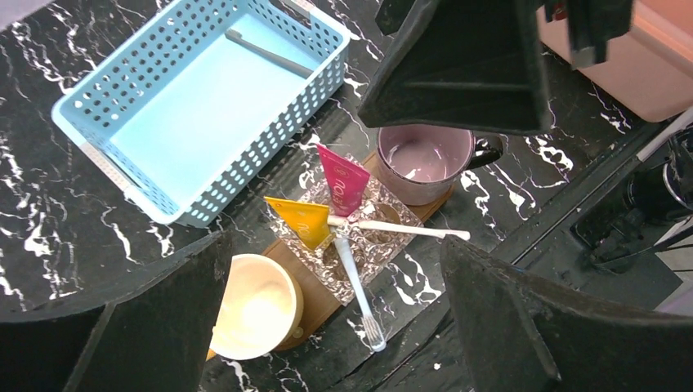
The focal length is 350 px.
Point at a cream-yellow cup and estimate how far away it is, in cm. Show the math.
Position in the image: (261, 312)
Endpoints: (250, 358), (276, 262)
Apparent size = √((276 - 250)² + (358 - 262)²) = 99 px
Physical size ≈ 7.4 cm
Depth = focal length × physical size / apparent size = 350 × 7.4 / 99 = 26.2 cm
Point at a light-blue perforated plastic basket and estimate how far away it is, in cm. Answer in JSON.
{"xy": [186, 110], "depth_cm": 47.6}
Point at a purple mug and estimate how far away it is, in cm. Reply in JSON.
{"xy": [426, 153], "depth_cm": 40.1}
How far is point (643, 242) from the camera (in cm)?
39.3
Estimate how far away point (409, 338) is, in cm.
39.0
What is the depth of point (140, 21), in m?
0.528
